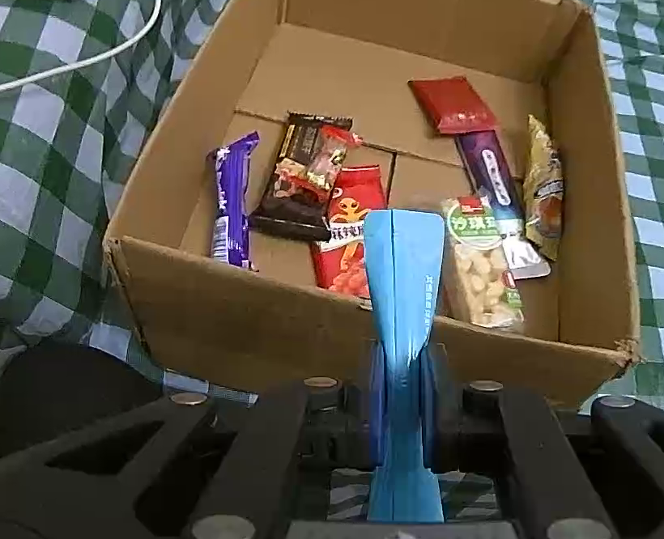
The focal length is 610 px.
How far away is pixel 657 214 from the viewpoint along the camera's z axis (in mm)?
498

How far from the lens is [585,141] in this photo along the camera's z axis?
41.7 centimetres

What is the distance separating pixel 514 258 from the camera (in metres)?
0.41

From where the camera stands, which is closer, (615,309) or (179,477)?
(179,477)

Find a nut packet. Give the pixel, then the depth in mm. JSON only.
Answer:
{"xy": [483, 273], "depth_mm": 383}

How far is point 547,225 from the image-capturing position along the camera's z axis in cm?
42.0

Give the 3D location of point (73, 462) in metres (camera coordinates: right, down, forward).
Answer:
(-0.038, 0.029, 0.079)

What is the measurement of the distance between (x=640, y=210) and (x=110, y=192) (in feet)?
1.49

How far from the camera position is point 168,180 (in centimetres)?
35.7

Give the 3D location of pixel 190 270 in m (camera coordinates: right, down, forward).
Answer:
(-0.067, 0.001, 0.281)

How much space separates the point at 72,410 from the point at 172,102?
190 millimetres

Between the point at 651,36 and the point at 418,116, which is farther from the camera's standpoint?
the point at 651,36

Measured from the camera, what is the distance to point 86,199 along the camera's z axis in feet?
1.22

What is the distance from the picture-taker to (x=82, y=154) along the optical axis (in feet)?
1.20

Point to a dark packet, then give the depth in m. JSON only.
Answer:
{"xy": [304, 176], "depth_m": 0.416}

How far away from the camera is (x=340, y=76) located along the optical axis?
0.51 m

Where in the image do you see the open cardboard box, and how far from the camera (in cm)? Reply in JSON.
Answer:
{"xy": [227, 309], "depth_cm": 29.9}

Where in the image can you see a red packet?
(351, 236)

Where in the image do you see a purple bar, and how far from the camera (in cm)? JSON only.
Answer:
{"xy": [231, 204], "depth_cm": 38.8}

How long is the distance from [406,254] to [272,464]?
0.10 meters

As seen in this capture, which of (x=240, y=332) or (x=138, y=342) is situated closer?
(x=240, y=332)

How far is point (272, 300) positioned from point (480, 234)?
0.18 meters

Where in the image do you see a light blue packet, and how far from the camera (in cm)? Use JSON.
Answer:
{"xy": [402, 285], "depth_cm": 16.0}
